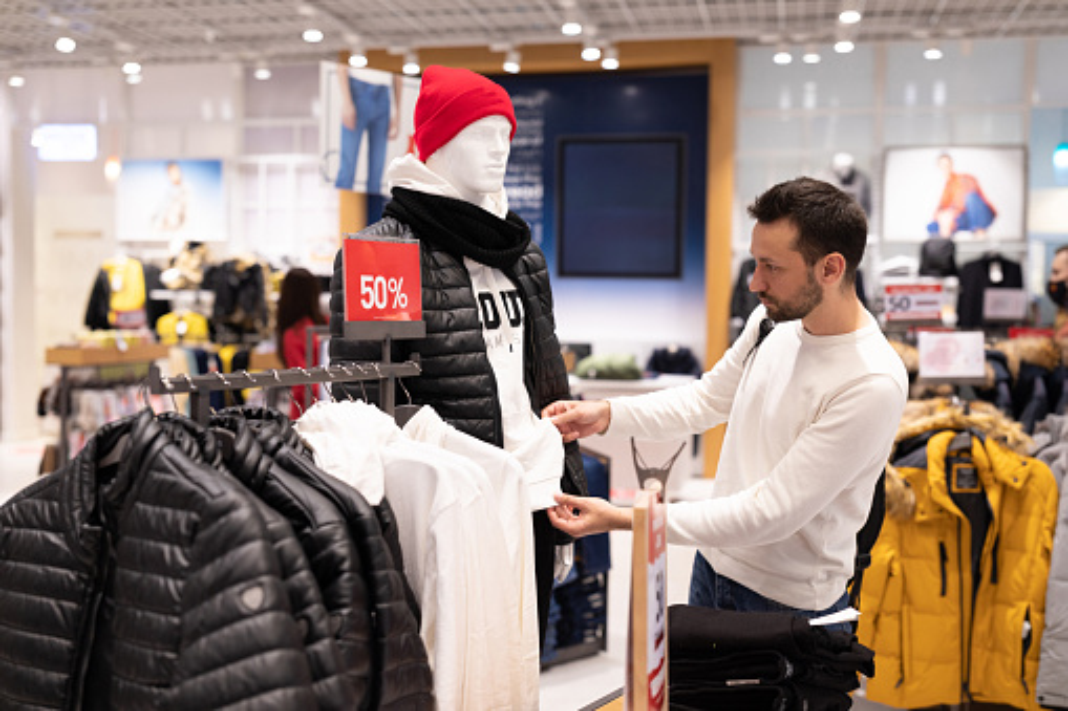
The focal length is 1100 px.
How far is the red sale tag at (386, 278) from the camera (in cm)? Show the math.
Endpoints: (382, 237), (382, 321)
True size ~ 15.0 cm
Size in pixels = 321 - 237 = 84 px
Distance = focal length * true size / size in pixels = 1100 * 15.0 / 84 = 196.4 cm
